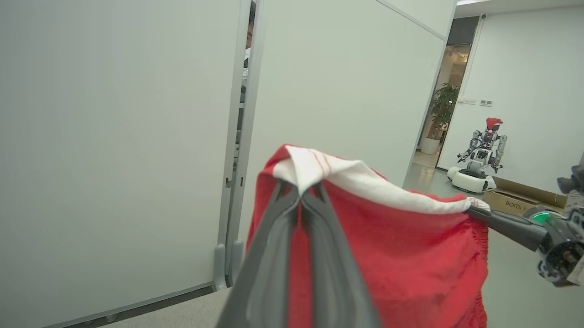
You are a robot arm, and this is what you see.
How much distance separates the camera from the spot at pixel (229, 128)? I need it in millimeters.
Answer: The camera is 726 millimeters from the spot at pixel (229, 128).
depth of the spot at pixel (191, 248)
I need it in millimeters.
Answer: Close to 765 millimeters.
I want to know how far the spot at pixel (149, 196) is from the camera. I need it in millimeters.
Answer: Approximately 648 millimeters.
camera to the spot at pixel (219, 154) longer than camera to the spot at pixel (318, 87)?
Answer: No.
